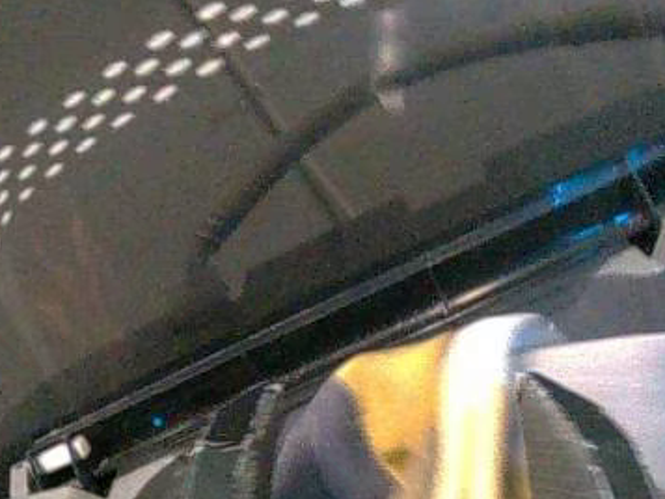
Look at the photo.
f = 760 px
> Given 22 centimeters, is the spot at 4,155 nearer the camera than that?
no
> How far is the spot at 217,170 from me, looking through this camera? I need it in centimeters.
32.4 centimeters
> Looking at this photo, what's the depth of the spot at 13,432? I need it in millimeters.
365 millimeters
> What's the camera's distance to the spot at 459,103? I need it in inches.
12.5 inches
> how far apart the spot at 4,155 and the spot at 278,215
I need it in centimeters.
11.9 centimeters
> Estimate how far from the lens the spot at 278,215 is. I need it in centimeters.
33.1 centimeters
